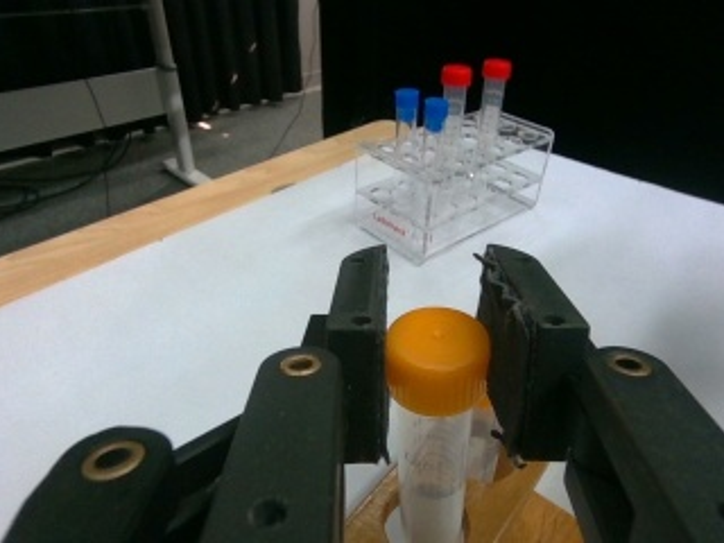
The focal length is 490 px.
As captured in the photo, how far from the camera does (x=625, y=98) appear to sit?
0.87 metres

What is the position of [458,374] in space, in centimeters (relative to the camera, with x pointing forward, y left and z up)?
(8.5, -1.7, -1.8)

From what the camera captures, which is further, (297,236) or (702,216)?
(702,216)

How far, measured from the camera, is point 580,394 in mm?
59

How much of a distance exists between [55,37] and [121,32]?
235 millimetres

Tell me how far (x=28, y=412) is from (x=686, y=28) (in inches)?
38.37

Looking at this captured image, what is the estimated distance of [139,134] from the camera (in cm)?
215.9

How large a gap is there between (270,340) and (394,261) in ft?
0.39

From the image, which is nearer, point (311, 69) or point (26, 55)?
point (26, 55)

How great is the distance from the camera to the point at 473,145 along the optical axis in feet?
1.28

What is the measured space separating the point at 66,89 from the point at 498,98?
1.50 meters

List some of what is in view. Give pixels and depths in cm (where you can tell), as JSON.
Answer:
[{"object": "clear rack", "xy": [451, 193]}, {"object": "tube", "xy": [435, 451], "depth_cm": 9.5}]

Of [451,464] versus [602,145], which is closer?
[451,464]

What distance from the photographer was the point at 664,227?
1.400ft

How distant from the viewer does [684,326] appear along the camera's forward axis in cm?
32.0

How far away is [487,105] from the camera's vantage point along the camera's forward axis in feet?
1.32

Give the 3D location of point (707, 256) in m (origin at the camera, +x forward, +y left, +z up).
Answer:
(0.390, -0.286, 0.012)

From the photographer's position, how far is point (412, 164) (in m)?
0.35
